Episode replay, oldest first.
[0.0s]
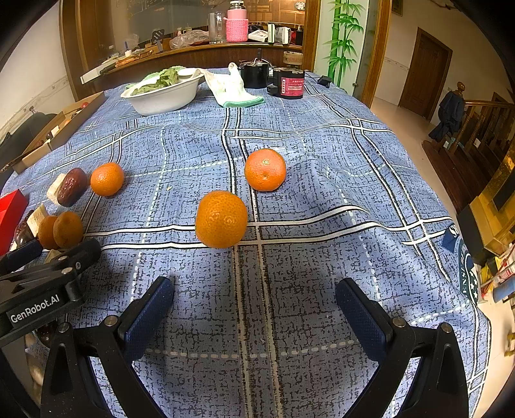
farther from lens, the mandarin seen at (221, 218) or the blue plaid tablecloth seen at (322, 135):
blue plaid tablecloth
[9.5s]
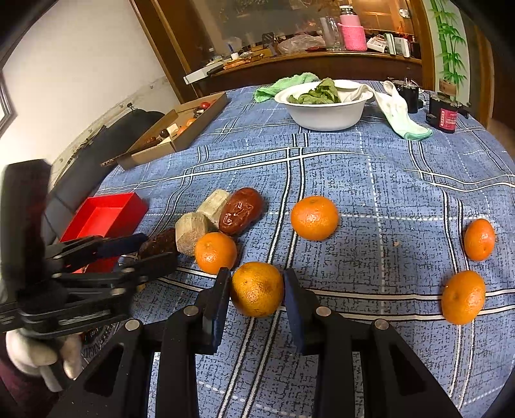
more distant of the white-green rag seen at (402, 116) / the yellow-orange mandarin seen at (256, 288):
white-green rag
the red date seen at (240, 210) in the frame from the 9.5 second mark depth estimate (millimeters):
168
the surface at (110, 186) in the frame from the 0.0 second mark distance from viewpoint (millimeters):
144
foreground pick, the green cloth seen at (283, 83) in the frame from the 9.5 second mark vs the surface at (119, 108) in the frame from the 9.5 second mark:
green cloth seen at (283, 83) in the frame from the 9.5 second mark
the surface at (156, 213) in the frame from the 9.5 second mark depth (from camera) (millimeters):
248
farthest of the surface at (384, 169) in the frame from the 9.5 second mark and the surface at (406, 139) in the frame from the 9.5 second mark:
surface at (406, 139) in the frame from the 9.5 second mark
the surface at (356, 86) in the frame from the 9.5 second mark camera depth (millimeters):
228
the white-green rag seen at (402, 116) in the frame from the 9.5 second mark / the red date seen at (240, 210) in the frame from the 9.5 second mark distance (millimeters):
274
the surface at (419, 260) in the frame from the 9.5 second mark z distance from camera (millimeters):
108
